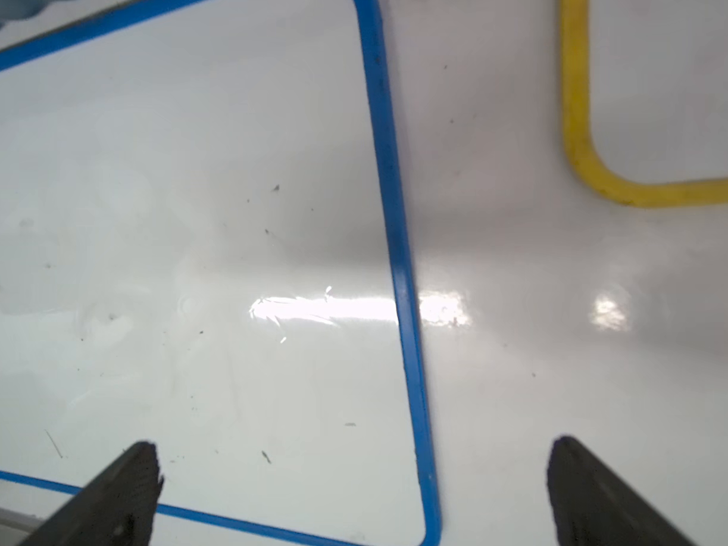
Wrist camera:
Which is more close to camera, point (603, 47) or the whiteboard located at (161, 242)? point (603, 47)
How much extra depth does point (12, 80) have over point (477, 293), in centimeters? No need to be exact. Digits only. 2
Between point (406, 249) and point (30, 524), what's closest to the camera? point (406, 249)
